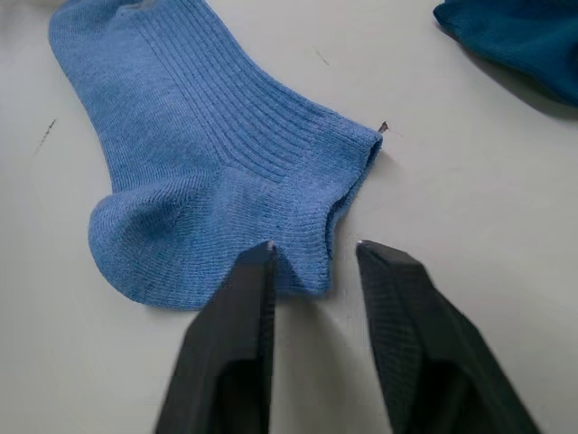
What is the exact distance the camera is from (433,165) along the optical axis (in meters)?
0.115

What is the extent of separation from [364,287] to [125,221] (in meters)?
0.075

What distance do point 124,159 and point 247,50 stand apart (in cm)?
7.5

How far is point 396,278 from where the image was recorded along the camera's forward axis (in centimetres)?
7.4

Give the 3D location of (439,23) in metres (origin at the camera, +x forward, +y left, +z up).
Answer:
(0.144, -0.064, 0.081)

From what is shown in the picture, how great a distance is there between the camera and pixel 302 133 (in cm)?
12.7

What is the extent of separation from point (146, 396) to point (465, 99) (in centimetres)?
14.2

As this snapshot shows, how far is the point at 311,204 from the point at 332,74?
64 mm

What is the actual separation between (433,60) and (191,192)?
10.6cm

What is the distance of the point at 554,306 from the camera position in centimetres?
9.1

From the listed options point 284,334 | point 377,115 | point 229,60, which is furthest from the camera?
point 229,60

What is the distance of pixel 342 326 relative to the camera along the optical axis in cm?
9.9

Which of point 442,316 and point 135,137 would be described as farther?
point 135,137

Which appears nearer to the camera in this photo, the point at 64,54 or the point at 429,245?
the point at 429,245

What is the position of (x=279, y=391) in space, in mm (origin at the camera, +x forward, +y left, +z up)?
(95, 2, -46)

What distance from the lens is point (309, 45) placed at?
6.06 inches

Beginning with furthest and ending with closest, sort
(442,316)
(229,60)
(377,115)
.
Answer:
(229,60)
(377,115)
(442,316)

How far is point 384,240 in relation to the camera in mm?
106

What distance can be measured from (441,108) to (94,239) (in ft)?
0.412

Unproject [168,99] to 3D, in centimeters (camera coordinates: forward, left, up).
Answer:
(14.7, 5.0, 5.0)

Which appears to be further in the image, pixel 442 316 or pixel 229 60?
pixel 229 60

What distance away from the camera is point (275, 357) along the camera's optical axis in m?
0.099

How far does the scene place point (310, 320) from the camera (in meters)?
0.102
